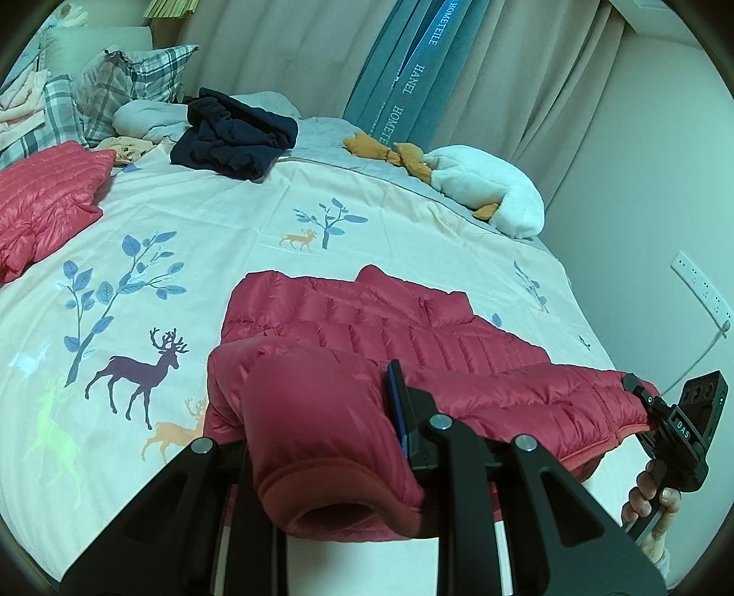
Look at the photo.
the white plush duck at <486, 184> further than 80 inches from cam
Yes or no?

No.

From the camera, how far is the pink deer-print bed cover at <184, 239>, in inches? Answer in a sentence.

The pink deer-print bed cover at <184, 239> appears at a camera distance of 14 inches.

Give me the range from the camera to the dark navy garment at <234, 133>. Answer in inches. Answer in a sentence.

Measured from the camera, the dark navy garment at <234, 133> is 20 inches away.

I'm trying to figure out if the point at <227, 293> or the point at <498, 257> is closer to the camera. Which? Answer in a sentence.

Of the point at <227, 293> and the point at <498, 257>, the camera is closer to the point at <227, 293>.

